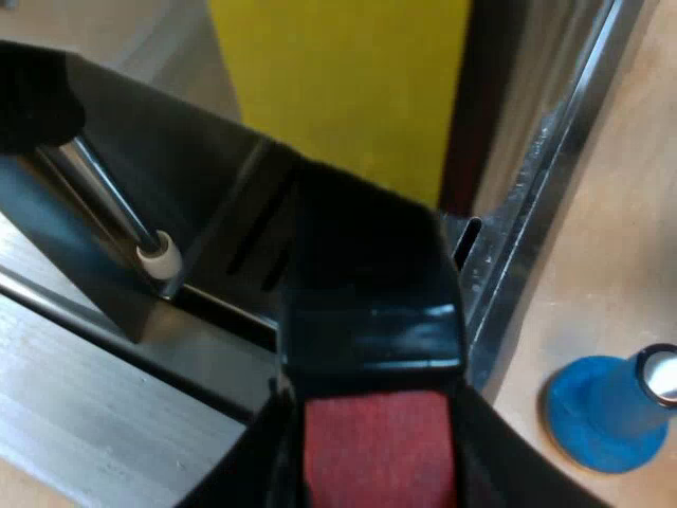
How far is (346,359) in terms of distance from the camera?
91 mm

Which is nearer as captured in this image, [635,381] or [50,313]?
[635,381]

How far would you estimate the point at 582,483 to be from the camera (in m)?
0.278

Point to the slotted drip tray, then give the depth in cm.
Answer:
[217,254], 26.0 cm

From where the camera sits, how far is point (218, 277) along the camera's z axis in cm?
25.6

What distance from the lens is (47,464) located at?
23.3 cm

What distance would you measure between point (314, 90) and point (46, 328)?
0.736 feet

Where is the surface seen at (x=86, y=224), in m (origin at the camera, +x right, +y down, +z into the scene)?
(-0.080, -0.014, 0.197)

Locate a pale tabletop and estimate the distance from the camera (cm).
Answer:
(623, 212), 33.3 cm

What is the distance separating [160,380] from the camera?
0.805ft

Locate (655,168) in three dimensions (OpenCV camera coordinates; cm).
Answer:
(16.4, -5.4, 34.4)

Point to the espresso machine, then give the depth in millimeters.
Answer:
[529,201], 272 millimeters

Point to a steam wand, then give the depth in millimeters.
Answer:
[107,201], 189 millimeters

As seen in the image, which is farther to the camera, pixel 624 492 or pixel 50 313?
pixel 624 492

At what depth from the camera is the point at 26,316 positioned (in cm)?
25.5

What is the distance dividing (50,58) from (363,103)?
0.336 feet

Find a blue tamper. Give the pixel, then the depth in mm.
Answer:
(608, 412), 253 mm

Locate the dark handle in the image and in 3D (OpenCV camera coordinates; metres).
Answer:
(370,308), at (0.003, 0.006, 0.094)

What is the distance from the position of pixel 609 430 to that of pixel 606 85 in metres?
0.155

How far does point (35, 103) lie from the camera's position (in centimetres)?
13.9

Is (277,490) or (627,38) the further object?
(627,38)

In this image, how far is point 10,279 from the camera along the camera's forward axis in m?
0.255
